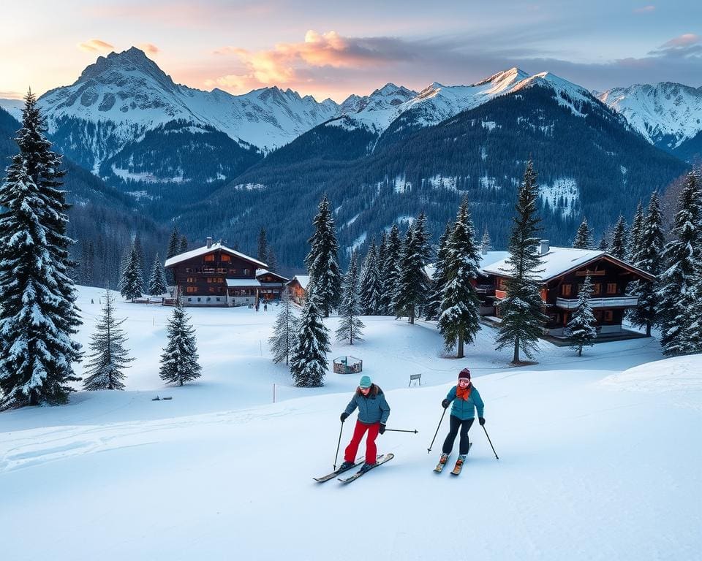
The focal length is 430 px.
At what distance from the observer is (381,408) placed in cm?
909

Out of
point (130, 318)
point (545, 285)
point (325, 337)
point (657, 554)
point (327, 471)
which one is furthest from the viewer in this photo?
point (130, 318)

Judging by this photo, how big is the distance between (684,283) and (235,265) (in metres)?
60.9

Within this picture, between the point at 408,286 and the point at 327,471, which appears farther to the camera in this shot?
the point at 408,286

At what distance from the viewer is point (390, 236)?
56969 mm

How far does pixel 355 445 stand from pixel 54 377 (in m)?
18.7

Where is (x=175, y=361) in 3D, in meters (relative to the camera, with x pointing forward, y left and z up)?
(28.38, 11.66, -5.38)

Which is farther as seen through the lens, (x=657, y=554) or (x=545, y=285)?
(x=545, y=285)

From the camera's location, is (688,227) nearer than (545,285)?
Yes

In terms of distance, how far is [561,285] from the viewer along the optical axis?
145 feet

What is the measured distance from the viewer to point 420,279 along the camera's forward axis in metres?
46.0

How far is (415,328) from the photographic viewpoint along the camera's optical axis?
45.0 meters

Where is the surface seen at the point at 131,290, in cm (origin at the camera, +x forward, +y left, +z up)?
(7419, 3812, -172)

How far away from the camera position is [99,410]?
20.6 metres

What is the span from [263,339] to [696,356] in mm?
34434

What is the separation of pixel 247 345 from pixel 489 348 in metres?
23.9

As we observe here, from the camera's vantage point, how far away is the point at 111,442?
40.3ft

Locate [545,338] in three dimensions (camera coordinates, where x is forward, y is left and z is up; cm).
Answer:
(4409, -2008, -601)

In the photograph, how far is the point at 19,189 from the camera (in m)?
19.8

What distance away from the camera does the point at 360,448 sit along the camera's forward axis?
1056 centimetres

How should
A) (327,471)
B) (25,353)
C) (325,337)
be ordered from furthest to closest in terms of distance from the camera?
(325,337) > (25,353) > (327,471)

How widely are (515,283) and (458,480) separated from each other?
103ft

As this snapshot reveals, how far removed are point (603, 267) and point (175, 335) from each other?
42221mm
